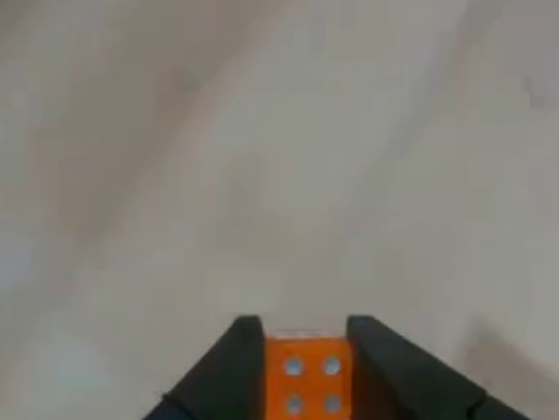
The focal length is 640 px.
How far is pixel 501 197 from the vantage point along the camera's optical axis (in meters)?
0.17

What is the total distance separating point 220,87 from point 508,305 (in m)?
0.09

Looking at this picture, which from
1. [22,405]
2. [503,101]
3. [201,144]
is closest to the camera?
[22,405]

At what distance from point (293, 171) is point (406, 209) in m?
0.03

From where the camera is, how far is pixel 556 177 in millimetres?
177

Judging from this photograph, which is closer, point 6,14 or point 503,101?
point 6,14

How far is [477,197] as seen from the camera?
17.1 cm

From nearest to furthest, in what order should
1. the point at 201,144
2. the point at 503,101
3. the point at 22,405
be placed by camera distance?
the point at 22,405 → the point at 201,144 → the point at 503,101

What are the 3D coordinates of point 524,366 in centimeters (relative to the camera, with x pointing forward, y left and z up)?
(16.5, -6.3, -4.0)

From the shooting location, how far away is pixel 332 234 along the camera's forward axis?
0.527 feet

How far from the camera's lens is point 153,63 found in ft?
0.52

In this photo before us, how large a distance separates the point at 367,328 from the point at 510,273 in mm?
82

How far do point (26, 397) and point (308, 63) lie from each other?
10.7cm

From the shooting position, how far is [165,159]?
0.15m

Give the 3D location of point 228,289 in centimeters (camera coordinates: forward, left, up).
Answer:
(15.2, 1.2, -1.9)

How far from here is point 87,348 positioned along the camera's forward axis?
143 millimetres

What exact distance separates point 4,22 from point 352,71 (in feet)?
0.29

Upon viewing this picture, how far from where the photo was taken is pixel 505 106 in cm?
17.8

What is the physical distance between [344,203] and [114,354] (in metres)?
0.07

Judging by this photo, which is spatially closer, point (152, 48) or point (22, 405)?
point (22, 405)

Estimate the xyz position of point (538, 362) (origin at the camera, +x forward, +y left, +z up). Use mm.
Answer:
(166, -67, -39)

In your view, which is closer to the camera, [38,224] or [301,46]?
[38,224]

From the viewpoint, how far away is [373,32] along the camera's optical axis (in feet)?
0.57
